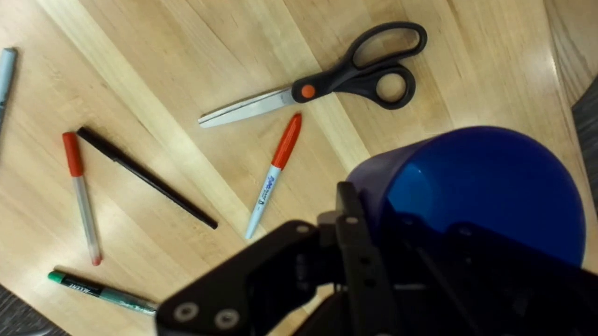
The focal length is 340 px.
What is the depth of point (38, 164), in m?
0.313
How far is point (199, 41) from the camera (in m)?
0.271
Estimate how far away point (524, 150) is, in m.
0.149
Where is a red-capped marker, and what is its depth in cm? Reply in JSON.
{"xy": [271, 177], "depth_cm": 31.5}
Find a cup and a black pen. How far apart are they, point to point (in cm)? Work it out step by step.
Cup: pixel (504, 186), depth ~ 17.1 cm
Black pen: pixel (145, 175), depth ~ 31.6 cm
Gap in the image plane ~ 24.5 cm
Depth gap = 31.6 - 17.1 = 14.5 cm
Straight-line distance = sqrt(gap in the image plane**2 + depth gap**2) = sqrt(24.5**2 + 14.5**2) = 28.5 cm
